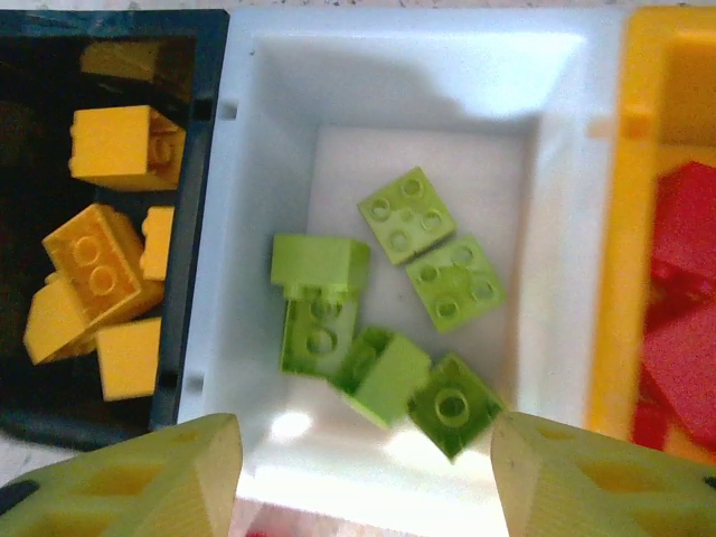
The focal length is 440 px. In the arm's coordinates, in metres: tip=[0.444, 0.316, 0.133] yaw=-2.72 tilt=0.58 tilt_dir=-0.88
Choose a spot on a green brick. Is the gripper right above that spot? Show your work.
Green brick: pixel (455, 407)
Where the gripper would land: (399, 382)
Gap right in the image ≈ 0.022 m
Gap up in the image ≈ -0.012 m
Image right, in the arm's axes = (cos(yaw), sin(yaw)) = (cos(-2.72), sin(-2.72)) = (-0.912, -0.409)
Image up, in the arm's axes = (-sin(yaw), cos(yaw)) = (0.409, -0.912)
Move = gap right × image right + gap up × image up = 0.022 × (-0.912, -0.409) + (-0.012) × (0.409, -0.912) = (-0.025, 0.002) m
Goal = tip + move = (0.444, 0.316) + (-0.025, 0.002) = (0.419, 0.318) m
Distance to move = √((-0.025)² + 0.002²) = 0.025 m
Lined up (within 0.02 m)? 0.025 ≥ 0.02, so no
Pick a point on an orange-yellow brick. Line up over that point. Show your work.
Orange-yellow brick: pixel (128, 148)
Where the gripper would land: (399, 382)
Gap right in the image ≈ -0.121 m
Gap up in the image ≈ 0.102 m
Image right, in the arm's axes = (cos(yaw), sin(yaw)) = (cos(-2.72), sin(-2.72)) = (-0.912, -0.409)
Image up, in the arm's axes = (-sin(yaw), cos(yaw)) = (0.409, -0.912)
Move = gap right × image right + gap up × image up = -0.121 × (-0.912, -0.409) + 0.102 × (0.409, -0.912) = (0.152, -0.044) m
Goal = tip + move = (0.444, 0.316) + (0.152, -0.044) = (0.596, 0.272) m
Distance to move = √(0.152² + (-0.044)²) = 0.158 m
Already lined up (within 0.02 m)? 0.158 ≥ 0.02, so no
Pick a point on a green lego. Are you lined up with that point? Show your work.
Green lego: pixel (406, 215)
Where the gripper would land: (399, 382)
Gap right in the image ≈ 0.003 m
Gap up in the image ≈ 0.068 m
Image right, in the arm's axes = (cos(yaw), sin(yaw)) = (cos(-2.72), sin(-2.72)) = (-0.912, -0.409)
Image up, in the arm's axes = (-sin(yaw), cos(yaw)) = (0.409, -0.912)
Move = gap right × image right + gap up × image up = 0.003 × (-0.912, -0.409) + 0.068 × (0.409, -0.912) = (0.025, -0.063) m
Goal = tip + move = (0.444, 0.316) + (0.025, -0.063) = (0.469, 0.253) m
Distance to move = √(0.025² + (-0.063)²) = 0.068 m
Lined up (within 0.02 m)? 0.068 ≥ 0.02, so no
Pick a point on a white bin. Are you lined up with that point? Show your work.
White bin: pixel (339, 100)
Where the gripper would land: (399, 382)
Gap right in the image ≈ -0.022 m
Gap up in the image ≈ 0.115 m
Image right, in the arm's axes = (cos(yaw), sin(yaw)) = (cos(-2.72), sin(-2.72)) = (-0.912, -0.409)
Image up, in the arm's axes = (-sin(yaw), cos(yaw)) = (0.409, -0.912)
Move = gap right × image right + gap up × image up = -0.022 × (-0.912, -0.409) + 0.115 × (0.409, -0.912) = (0.067, -0.096) m
Goal = tip + move = (0.444, 0.316) + (0.067, -0.096) = (0.511, 0.220) m
Distance to move = √(0.067² + (-0.096)²) = 0.117 m
Lined up (within 0.02 m)? 0.117 ≥ 0.02, so no
